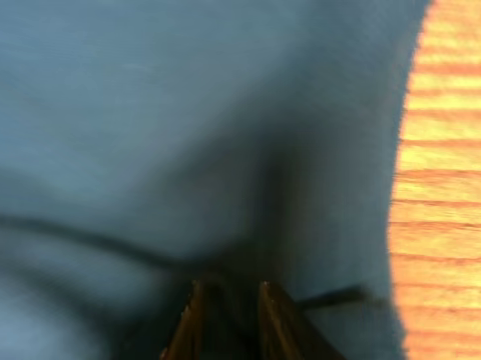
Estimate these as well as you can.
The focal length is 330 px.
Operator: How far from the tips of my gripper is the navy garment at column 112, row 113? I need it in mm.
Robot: 73 millimetres in a straight line.
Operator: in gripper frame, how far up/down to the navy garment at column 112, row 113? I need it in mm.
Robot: Move the gripper 45 millimetres up.
